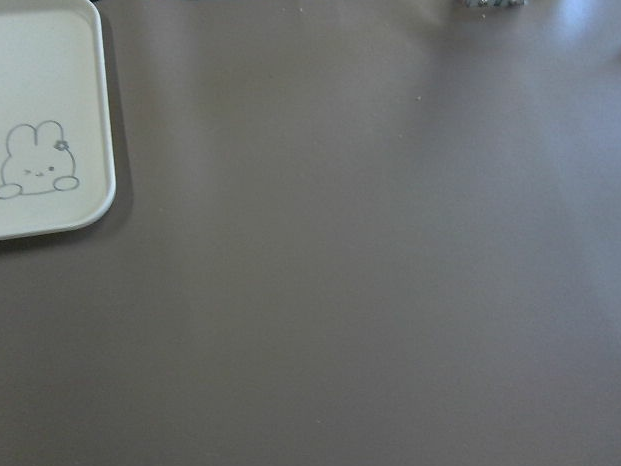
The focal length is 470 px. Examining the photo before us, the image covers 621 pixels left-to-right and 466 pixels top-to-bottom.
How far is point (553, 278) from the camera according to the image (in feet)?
1.229

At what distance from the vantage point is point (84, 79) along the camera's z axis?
390 mm

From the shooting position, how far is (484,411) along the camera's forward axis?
1.092ft

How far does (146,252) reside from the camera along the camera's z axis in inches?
13.64

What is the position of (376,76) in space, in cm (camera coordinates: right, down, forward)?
(6.0, -14.3, 42.5)

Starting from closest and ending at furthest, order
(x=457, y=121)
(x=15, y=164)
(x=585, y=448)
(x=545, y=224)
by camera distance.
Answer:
(x=585, y=448) → (x=15, y=164) → (x=545, y=224) → (x=457, y=121)

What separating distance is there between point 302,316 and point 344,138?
157 millimetres

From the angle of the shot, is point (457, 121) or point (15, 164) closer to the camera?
point (15, 164)

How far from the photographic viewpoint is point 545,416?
33.6 cm

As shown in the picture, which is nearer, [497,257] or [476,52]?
[497,257]

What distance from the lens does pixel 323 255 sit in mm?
361

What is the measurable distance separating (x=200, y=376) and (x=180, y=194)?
139 mm

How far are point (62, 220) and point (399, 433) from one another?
0.948 ft

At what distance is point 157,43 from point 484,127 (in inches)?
11.82

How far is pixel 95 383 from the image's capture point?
312mm

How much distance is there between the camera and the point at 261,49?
1.383 feet

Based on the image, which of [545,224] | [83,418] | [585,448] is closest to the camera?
[83,418]

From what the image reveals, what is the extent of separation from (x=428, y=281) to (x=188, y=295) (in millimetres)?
183

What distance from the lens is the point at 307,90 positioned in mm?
412

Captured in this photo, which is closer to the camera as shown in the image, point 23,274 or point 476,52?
point 23,274

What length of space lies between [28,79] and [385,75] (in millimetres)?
305

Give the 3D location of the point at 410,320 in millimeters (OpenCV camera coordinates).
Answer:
(75, 66, 350)

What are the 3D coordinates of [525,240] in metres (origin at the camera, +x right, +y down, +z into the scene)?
(0.177, 0.006, 0.384)
